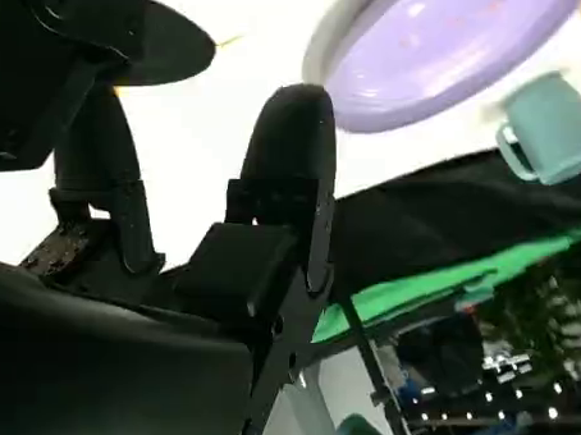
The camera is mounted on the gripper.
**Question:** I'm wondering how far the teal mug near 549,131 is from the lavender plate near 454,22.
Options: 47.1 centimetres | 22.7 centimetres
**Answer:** 22.7 centimetres

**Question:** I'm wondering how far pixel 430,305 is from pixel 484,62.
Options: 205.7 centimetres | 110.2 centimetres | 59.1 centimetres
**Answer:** 110.2 centimetres

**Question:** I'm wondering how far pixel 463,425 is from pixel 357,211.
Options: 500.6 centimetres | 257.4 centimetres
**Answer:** 500.6 centimetres

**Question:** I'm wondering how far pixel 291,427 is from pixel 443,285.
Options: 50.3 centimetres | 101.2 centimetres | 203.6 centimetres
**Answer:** 101.2 centimetres

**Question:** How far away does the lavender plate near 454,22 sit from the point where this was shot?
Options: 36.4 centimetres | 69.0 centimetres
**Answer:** 36.4 centimetres

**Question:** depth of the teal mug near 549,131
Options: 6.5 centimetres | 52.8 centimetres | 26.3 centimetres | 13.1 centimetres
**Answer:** 52.8 centimetres

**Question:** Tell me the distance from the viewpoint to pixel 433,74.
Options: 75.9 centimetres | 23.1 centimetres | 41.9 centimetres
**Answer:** 41.9 centimetres

